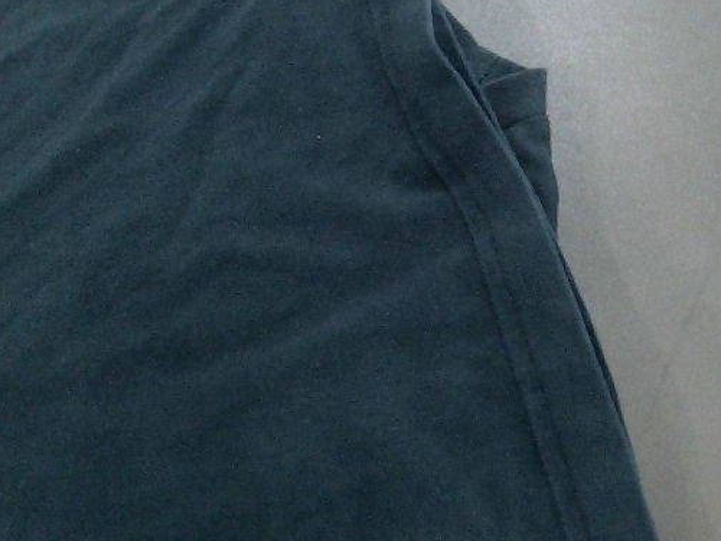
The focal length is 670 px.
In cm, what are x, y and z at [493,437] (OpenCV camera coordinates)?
(3.6, 4.5, 17.9)

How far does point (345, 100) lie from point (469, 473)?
12.2 centimetres

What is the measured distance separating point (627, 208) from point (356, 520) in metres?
0.12

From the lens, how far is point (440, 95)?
8.05 inches

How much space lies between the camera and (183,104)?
9.08 inches

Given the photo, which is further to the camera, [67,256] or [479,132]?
[67,256]

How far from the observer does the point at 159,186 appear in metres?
0.22

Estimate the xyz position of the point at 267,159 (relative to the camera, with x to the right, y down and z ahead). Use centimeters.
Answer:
(-3.0, -3.6, 21.7)

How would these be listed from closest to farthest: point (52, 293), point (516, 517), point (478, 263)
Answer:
point (516, 517) → point (478, 263) → point (52, 293)

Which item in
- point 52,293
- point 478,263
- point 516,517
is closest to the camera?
point 516,517

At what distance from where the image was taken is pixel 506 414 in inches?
7.11

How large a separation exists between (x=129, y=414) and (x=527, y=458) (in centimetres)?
11.5

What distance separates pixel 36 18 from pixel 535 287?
0.697ft

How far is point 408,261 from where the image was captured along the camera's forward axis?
0.654 ft

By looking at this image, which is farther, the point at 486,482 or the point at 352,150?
the point at 352,150

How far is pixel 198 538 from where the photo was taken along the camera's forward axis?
186 millimetres

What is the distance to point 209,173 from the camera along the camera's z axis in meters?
0.22

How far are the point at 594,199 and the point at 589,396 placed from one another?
60 millimetres

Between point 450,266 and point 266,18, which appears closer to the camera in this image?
point 450,266

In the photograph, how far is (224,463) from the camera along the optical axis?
7.50 inches

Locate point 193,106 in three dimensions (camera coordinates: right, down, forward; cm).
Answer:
(-5.7, -5.6, 23.0)

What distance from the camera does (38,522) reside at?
196mm

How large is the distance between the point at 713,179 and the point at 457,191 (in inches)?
2.95
